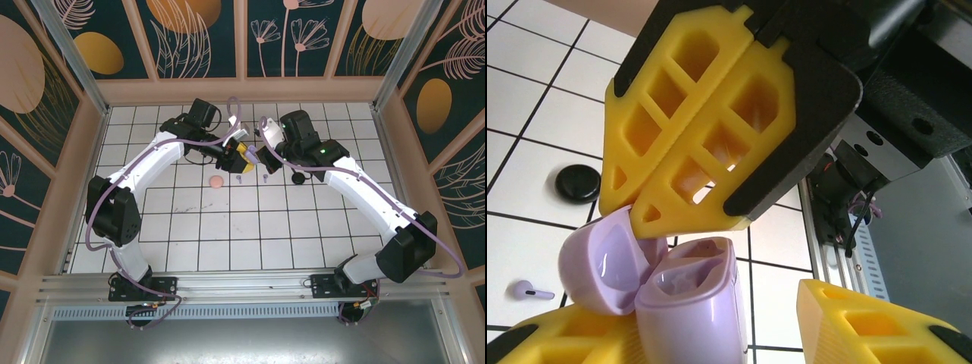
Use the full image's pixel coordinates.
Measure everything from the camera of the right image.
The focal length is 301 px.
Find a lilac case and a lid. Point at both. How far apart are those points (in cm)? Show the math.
Lilac case: at (688, 304), depth ≈ 5.6 cm
Lid: at (609, 262), depth ≈ 6.6 cm
Offset across the image ≈ 2.0 cm
Depth offset = 6.6 − 5.6 = 1.0 cm
Total distance = √(offset across the image² + depth offset²) = √(2.0² + 1.0²) = 2.2 cm
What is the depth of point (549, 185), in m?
0.33
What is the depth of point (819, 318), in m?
0.07
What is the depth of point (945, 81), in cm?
7.5
